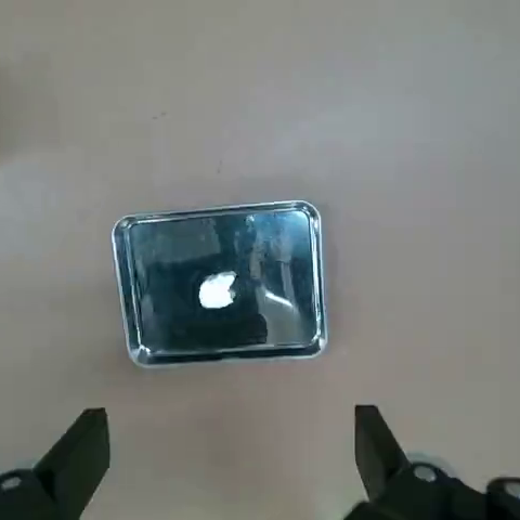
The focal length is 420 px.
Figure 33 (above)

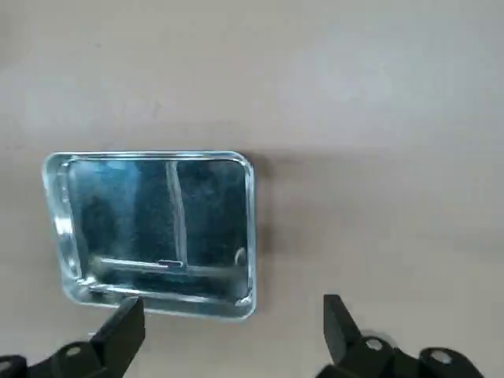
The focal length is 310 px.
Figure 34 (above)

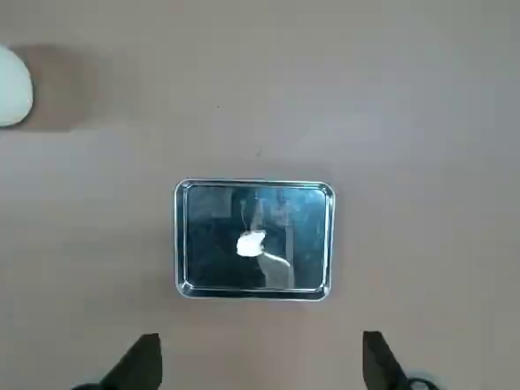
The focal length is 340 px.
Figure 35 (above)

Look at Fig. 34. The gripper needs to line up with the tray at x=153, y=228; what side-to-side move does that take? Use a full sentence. The lateral move that lines the hand up with the tray at x=153, y=228 is 118 millimetres left.
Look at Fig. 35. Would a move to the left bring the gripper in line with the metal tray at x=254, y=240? yes
